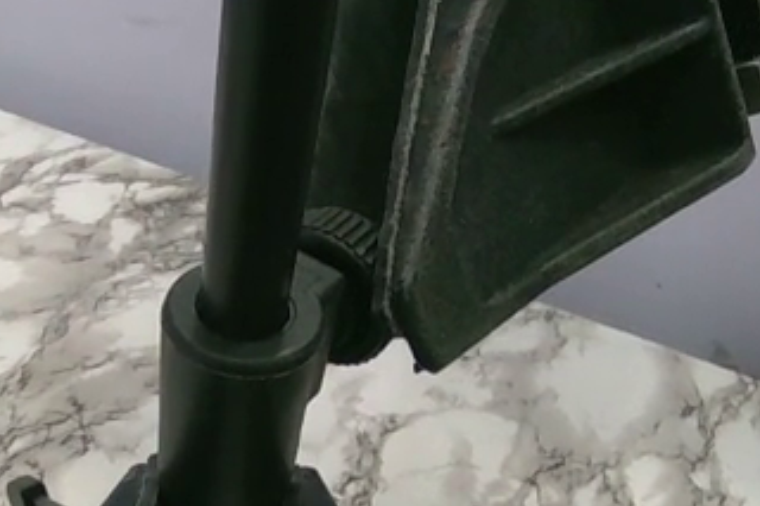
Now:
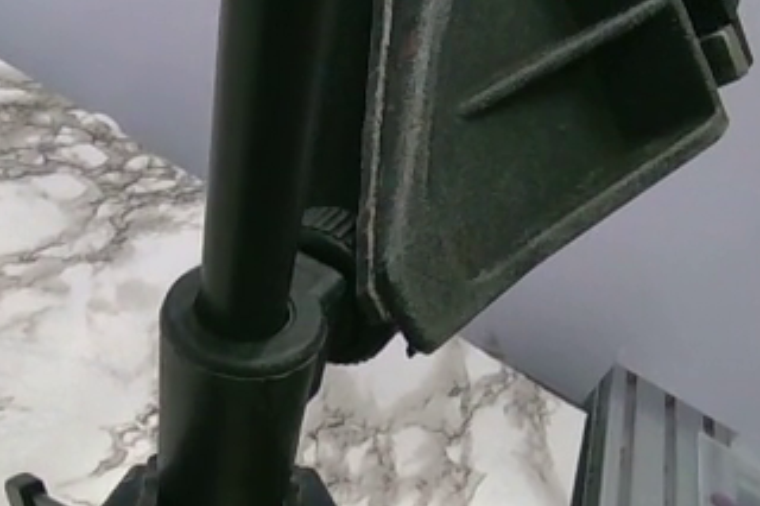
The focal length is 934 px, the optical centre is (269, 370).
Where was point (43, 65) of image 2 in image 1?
[190, 158]
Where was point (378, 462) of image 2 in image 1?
[613, 500]
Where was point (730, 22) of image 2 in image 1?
moved
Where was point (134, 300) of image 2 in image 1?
hidden
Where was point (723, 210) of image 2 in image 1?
out of view
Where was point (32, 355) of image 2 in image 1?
hidden
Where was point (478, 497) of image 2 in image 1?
out of view
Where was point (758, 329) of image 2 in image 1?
out of view
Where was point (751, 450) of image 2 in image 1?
out of view
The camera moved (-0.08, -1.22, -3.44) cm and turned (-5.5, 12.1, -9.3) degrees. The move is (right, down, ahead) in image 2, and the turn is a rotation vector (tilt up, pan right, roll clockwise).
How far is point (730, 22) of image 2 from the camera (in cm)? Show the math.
In image 1: it moved, so can't triangulate
Depth by eye: about 15.9 cm
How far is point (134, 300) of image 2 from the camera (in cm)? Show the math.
In image 1: hidden, so can't triangulate
Depth by eye: about 47.7 cm
